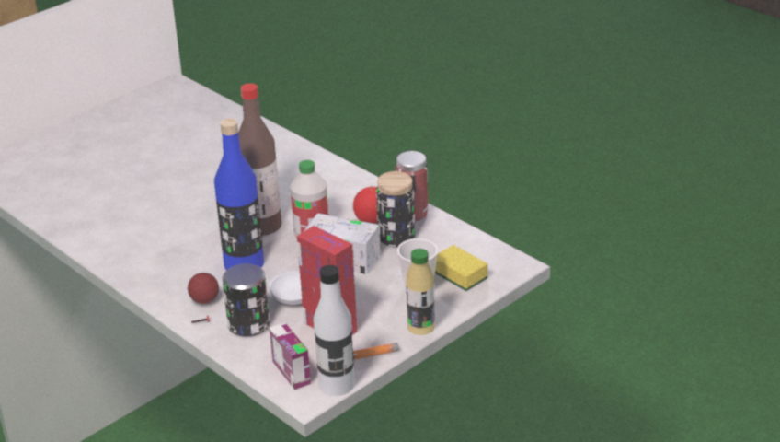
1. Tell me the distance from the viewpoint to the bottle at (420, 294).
2.33 m
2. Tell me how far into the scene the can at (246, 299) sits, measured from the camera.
2.34 m
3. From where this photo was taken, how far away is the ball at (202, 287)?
2.43 m
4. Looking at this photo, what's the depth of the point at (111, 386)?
3.48 m
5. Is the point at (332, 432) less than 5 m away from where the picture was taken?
yes
